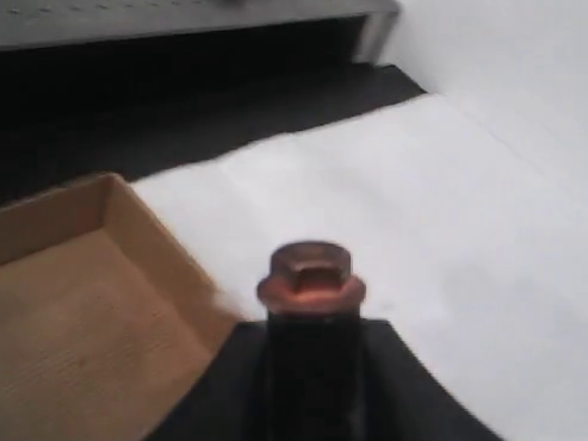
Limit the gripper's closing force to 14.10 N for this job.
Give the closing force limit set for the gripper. 14.10 N
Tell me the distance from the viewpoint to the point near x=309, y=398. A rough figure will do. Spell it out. Four inches
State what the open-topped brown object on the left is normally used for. holding or storing things
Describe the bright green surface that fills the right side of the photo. The surface on the right side is white, not bright green.
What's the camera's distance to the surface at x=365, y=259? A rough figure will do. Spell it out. Twenty inches
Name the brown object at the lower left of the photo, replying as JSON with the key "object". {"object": "open box"}
